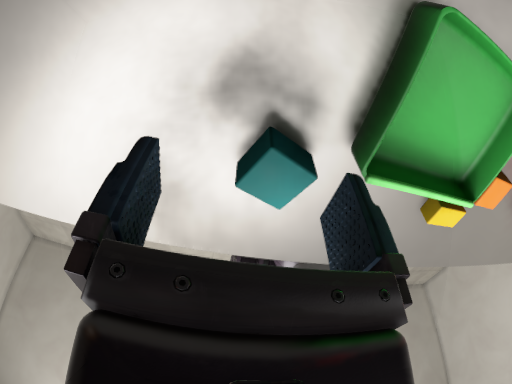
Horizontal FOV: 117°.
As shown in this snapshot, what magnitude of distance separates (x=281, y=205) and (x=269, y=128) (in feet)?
0.179

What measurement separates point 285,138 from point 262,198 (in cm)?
4.4

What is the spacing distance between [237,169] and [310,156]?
52 mm

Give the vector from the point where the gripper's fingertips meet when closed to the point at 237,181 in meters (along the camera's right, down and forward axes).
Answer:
(-0.009, -0.002, 0.032)

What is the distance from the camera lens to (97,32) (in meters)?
0.110

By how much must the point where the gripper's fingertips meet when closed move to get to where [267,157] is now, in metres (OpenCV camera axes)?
(0.010, -0.015, 0.017)

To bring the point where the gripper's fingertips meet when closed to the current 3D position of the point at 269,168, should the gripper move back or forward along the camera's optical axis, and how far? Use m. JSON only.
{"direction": "forward", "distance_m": 0.022}

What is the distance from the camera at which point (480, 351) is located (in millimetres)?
1247

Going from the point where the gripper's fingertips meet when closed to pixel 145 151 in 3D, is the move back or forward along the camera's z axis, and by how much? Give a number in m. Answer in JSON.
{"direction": "back", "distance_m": 0.030}

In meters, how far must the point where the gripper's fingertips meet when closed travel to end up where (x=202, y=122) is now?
0.060

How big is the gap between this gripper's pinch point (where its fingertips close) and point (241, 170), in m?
0.037

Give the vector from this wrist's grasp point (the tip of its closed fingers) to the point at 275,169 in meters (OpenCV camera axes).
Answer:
(0.015, -0.009, 0.023)

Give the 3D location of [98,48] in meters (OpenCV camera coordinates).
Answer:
(-0.099, -0.090, 0.118)

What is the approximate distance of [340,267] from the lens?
0.373ft

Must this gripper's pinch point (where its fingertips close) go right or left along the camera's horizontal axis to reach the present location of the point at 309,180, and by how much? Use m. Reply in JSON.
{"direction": "right", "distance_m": 0.038}

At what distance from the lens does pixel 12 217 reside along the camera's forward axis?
1.336m

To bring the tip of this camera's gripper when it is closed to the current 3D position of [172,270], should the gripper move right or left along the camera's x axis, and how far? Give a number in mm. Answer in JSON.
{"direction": "left", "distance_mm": 18}

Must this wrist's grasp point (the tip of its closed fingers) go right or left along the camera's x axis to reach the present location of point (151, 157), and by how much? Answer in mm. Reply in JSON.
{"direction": "left", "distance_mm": 43}

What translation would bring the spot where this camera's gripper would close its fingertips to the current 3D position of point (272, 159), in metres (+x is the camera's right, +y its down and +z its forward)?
(0.013, -0.014, 0.018)

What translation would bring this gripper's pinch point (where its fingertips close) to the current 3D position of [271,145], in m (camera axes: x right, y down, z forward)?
(0.012, -0.022, 0.014)
